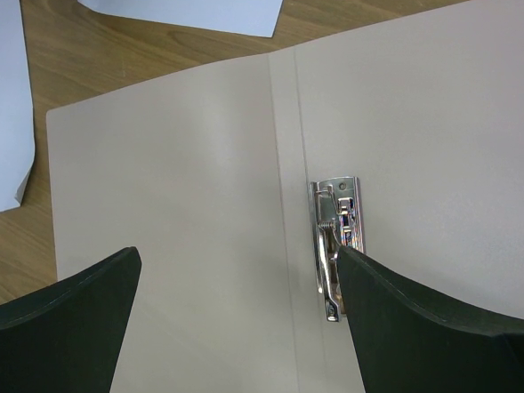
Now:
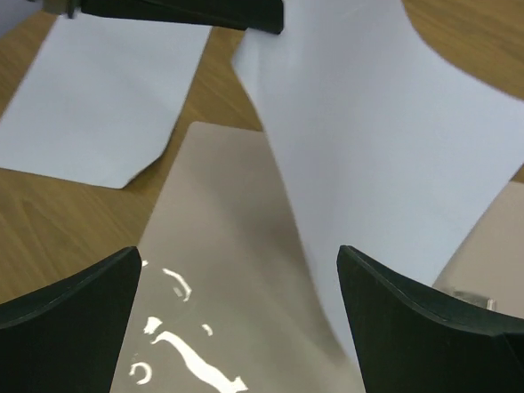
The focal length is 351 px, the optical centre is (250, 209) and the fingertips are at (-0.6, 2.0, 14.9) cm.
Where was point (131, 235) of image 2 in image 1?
[47, 243]
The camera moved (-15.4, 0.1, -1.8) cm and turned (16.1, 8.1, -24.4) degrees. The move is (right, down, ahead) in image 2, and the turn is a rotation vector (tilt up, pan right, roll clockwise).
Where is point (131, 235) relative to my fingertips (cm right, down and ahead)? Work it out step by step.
Same point in image 1: (47, 243)
Lens distortion: small
Corrected for the turn = (47, 243) rotated by (-16.1, -8.1, 24.4) degrees = (-51, 240)
Disparity in x = -51 - 131 = -182 px
Pixels from centre = -51 - 250 = -301 px
Depth = (focal length * move right - pixels from centre * move ahead) / disparity = (351 * (-15.4) - (-301) * (-1.8)) / (-182) = (-5405.4 - 541.8) / (-182) = -5947.2 / (-182) = 32.7 cm
Right of the camera = (x - centre x) * depth / focal length = (131 - 250) * 32.7 / 351 = -11.1 cm
Down from the camera = (y - centre y) * depth / focal length = (235 - 209) * 32.7 / 351 = 2.4 cm
Offset = (right, down, depth) - fingertips = (-11.1, 2.4, 32.7) - (-0.6, 2.0, 14.9) = (-10.5, 0.4, 17.8) cm
Would closing now pinch that exact spot? no
